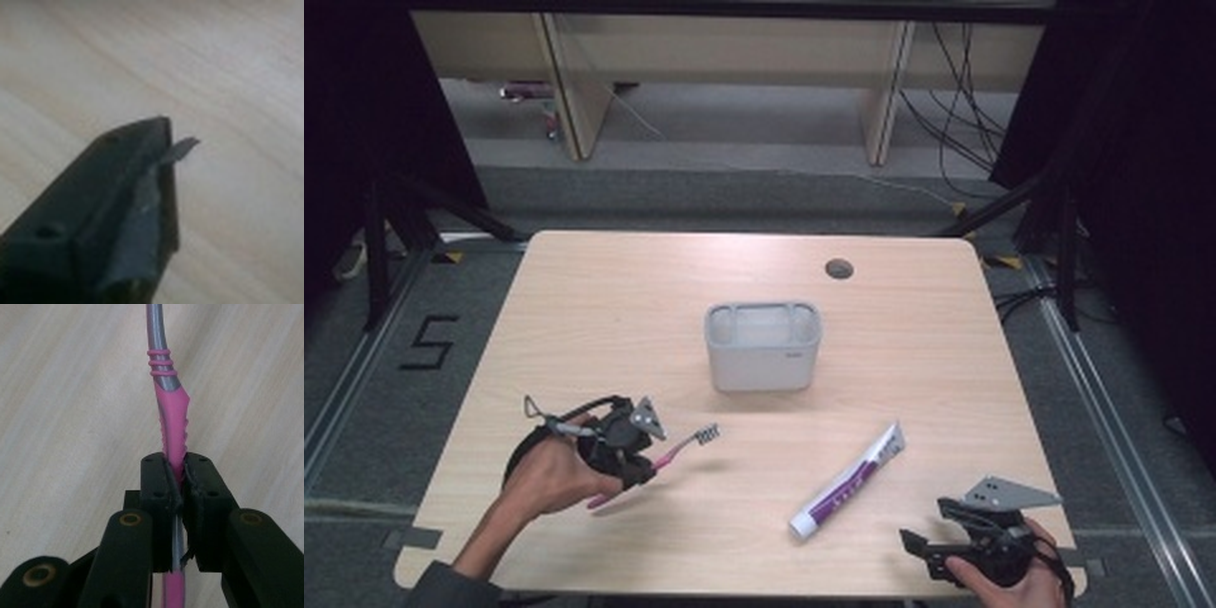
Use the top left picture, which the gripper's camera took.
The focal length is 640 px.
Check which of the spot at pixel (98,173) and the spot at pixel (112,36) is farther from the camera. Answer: the spot at pixel (112,36)
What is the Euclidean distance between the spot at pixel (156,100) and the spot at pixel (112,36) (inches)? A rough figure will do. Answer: 1 inch
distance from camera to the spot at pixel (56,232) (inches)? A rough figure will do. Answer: 3 inches
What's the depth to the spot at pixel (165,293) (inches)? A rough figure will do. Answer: 5 inches
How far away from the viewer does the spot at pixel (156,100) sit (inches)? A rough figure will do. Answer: 6 inches
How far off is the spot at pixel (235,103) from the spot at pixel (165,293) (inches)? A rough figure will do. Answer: 2 inches
